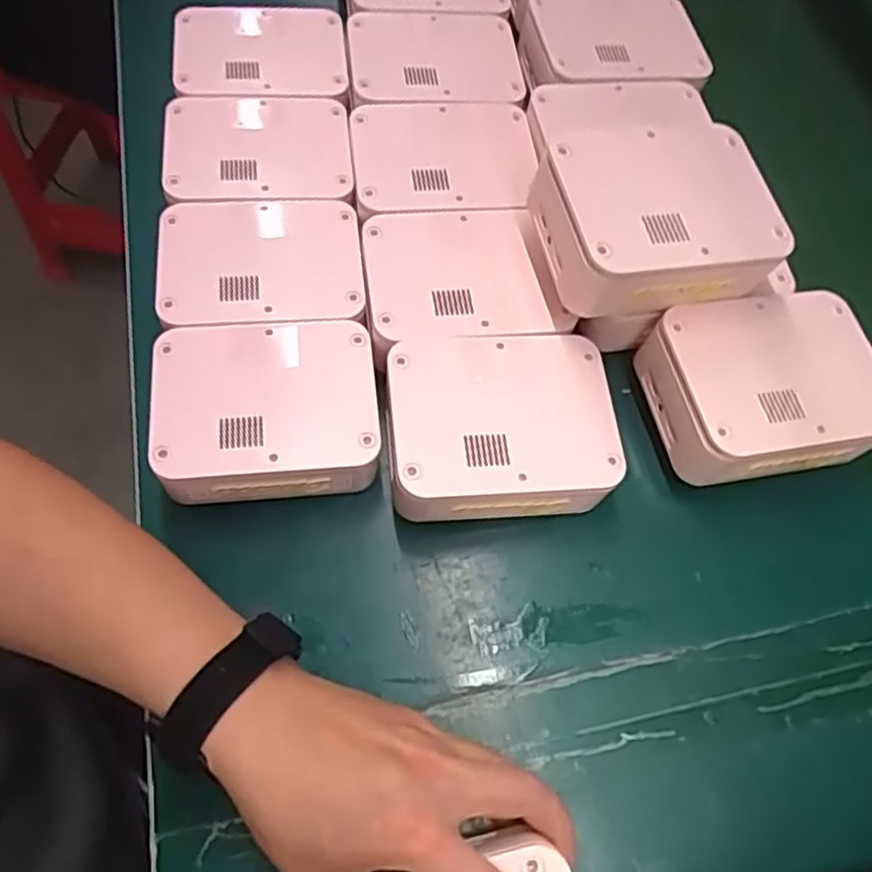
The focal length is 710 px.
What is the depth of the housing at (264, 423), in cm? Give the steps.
Endpoints: (148, 413), (379, 413)
Physical size ≈ 13.9 cm
Size in the image = 379 - 148 = 231 px
Distance from the camera = focal length · physical size / size in the image = 710 · 13.9 / 231 = 42.7 cm
